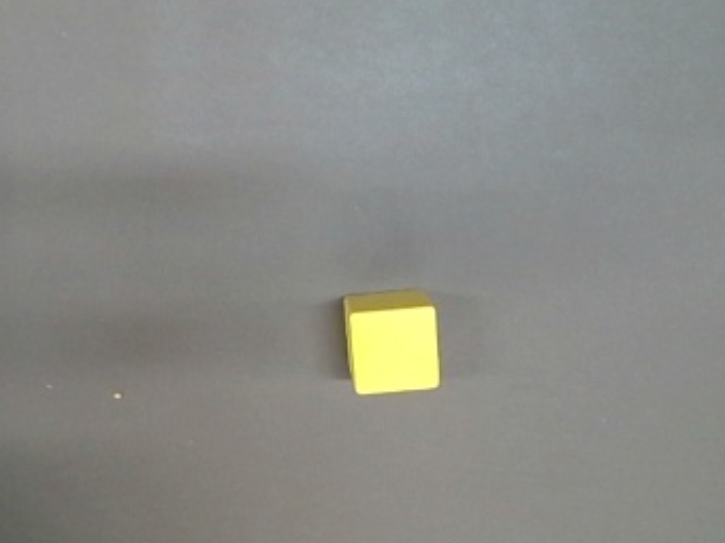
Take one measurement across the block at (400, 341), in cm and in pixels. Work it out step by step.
Physical size ≈ 5.4 cm
Edge pixels: (345, 346), (438, 338)
Apparent size = √((438 - 345)² + (346 - 338)²) = 93 px
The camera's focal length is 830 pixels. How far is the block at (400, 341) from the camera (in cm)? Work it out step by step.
Depth = focal length · physical size / apparent size = 830 · 5.4 / 93 = 48.2 cm
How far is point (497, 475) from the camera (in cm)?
53.7
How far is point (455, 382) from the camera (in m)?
0.527
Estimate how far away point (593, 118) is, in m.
0.495
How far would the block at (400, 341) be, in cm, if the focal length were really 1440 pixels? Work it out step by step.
Depth = focal length · physical size / apparent size = 1440 · 5.4 / 93 = 83.6 cm
